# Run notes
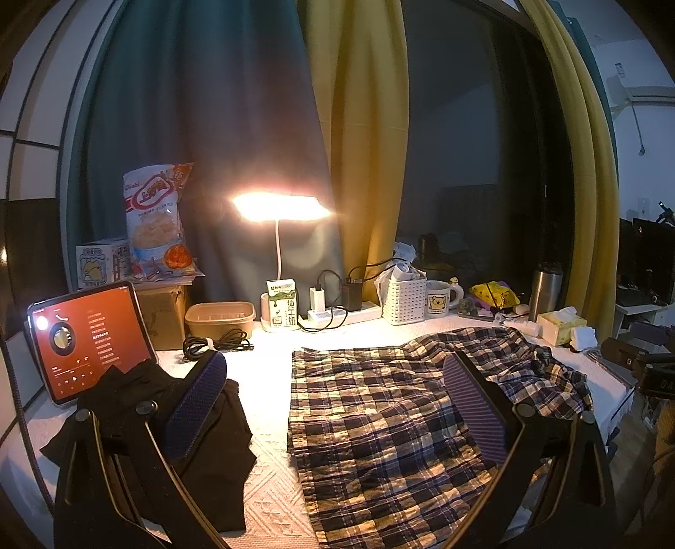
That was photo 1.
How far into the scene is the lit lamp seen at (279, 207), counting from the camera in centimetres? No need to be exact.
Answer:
49 cm
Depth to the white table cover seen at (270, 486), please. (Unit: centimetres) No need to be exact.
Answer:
21 cm
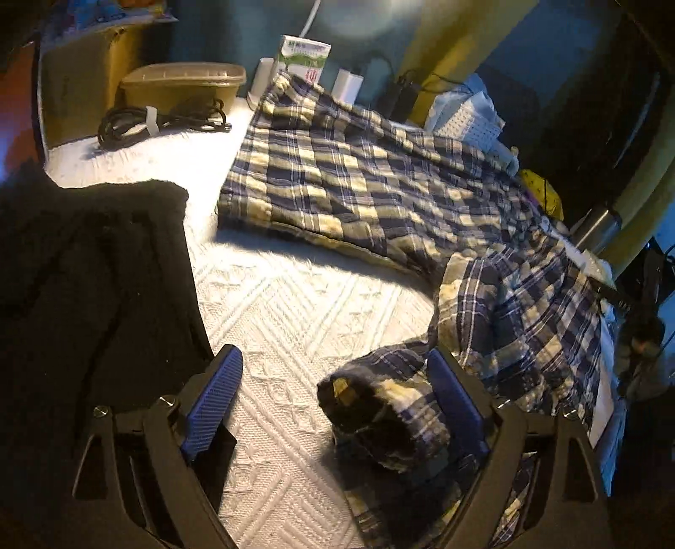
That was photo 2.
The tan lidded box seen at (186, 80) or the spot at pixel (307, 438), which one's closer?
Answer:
the spot at pixel (307, 438)
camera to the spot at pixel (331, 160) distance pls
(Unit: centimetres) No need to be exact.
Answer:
24 cm
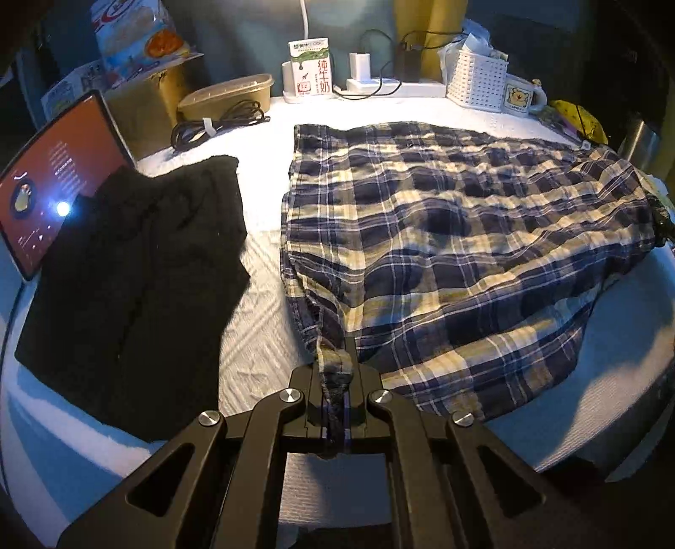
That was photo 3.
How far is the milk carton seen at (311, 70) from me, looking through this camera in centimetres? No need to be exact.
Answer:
32 cm
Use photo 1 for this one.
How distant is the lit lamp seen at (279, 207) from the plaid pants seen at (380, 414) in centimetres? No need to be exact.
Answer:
41 cm
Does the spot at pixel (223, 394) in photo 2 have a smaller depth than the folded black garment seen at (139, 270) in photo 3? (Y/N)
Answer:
Y
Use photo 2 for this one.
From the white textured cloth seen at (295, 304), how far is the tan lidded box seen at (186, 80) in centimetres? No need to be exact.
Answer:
28 cm
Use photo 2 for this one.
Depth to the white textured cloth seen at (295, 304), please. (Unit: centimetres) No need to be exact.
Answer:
14 cm
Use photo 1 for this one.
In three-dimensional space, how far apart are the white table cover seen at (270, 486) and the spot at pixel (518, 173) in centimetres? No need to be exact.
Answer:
135 cm
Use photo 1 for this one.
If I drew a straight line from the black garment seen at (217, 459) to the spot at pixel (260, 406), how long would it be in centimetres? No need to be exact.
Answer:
12 cm
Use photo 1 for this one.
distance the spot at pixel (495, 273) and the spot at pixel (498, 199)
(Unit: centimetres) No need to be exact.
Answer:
32 cm
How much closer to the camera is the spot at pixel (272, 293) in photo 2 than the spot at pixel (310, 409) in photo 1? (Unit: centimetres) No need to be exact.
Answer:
20 cm
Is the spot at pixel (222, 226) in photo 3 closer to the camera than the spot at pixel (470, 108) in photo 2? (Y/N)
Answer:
Y
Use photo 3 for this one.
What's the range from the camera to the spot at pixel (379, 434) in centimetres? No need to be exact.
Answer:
7 cm
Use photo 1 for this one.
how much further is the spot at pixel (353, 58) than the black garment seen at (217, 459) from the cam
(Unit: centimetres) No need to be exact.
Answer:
23 cm
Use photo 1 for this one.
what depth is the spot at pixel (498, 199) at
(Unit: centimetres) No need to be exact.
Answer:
91 cm
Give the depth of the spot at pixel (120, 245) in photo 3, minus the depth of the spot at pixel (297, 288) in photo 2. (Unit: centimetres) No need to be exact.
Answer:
3 cm
